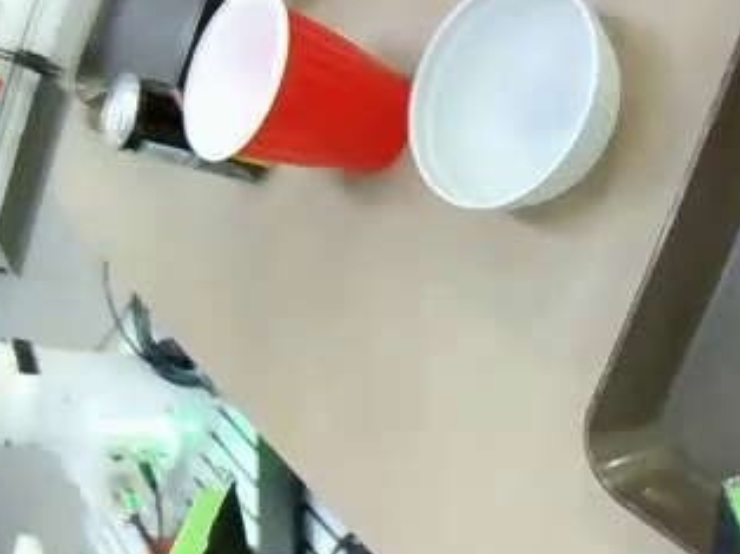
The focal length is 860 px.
How far is the spot at column 78, row 335 from me, looking through this camera?
(A) 30 inches
(B) 78 inches
(C) 126 inches
(D) 48 inches
(C)
How far does the spot at column 712, row 328 lie from the point of view of this shot?
(A) 5 inches
(B) 13 inches
(C) 3 inches
(D) 8 inches
(B)
Find the depth of the spot at column 27, row 519.
(A) 138 inches
(B) 31 inches
(C) 65 inches
(D) 291 inches
(A)
What's the z-distance of the spot at column 316, row 321 from the camera?
(A) 9 inches
(B) 13 inches
(C) 21 inches
(C)
Give me the depth of the spot at column 606, row 529.
(A) 6 inches
(B) 14 inches
(C) 3 inches
(D) 31 inches
(B)
For this image, is the camera closer to the spot at column 425, row 479 or not, when compared with the spot at column 20, row 432?
(A) No
(B) Yes
(B)
